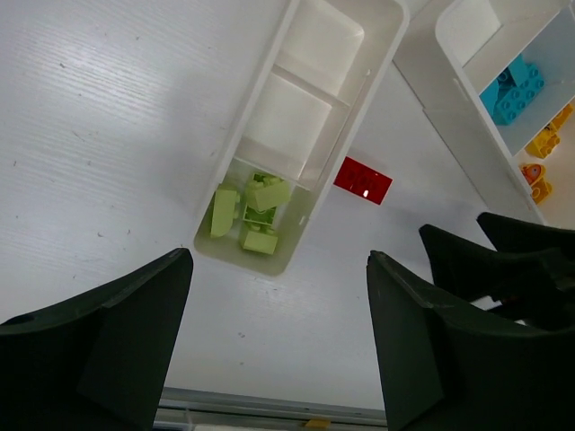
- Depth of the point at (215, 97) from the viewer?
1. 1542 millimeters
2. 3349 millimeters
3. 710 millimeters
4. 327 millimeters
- 4. 327 millimeters
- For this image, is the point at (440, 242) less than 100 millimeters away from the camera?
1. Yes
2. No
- 2. No
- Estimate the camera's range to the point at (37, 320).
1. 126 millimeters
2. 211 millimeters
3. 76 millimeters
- 3. 76 millimeters
